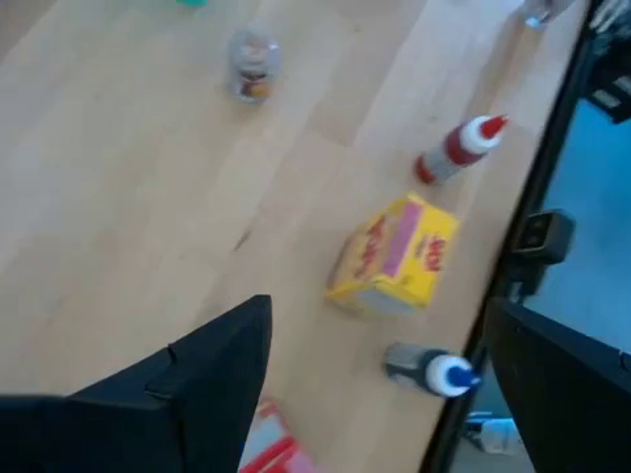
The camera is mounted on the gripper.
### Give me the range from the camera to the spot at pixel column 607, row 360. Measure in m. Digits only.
0.068

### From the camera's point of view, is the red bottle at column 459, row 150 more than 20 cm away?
Yes

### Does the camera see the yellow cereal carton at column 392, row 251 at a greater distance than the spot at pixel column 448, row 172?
No

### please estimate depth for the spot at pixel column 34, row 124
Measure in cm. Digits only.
35.2

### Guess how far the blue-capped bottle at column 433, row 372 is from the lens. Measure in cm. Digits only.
29.7

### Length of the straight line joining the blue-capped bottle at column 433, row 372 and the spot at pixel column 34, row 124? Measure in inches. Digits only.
14.4

